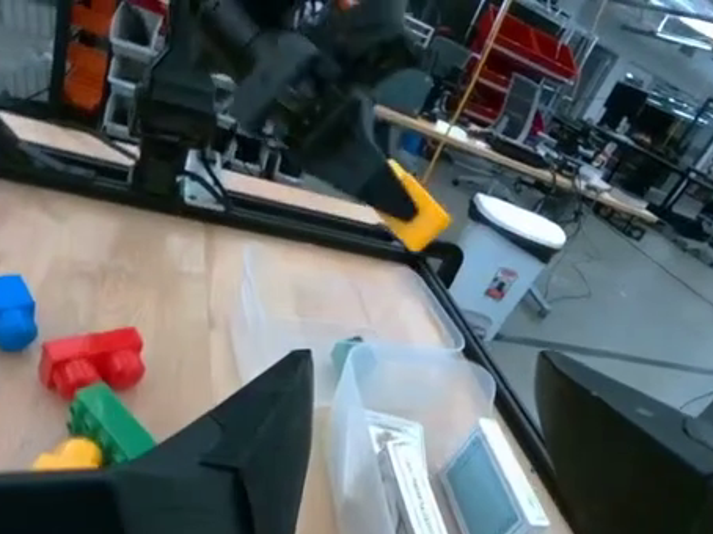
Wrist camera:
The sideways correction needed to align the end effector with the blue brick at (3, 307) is 28.0 cm left.
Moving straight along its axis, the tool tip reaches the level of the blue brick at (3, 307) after 23.4 cm.
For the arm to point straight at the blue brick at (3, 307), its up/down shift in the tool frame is 8.5 cm down.
